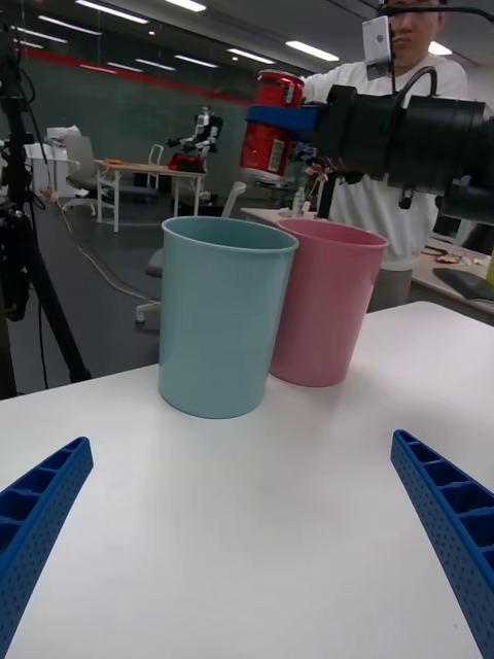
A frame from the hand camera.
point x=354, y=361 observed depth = 654 mm
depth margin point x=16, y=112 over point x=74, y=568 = 328 mm
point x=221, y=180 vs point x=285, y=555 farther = point x=221, y=180
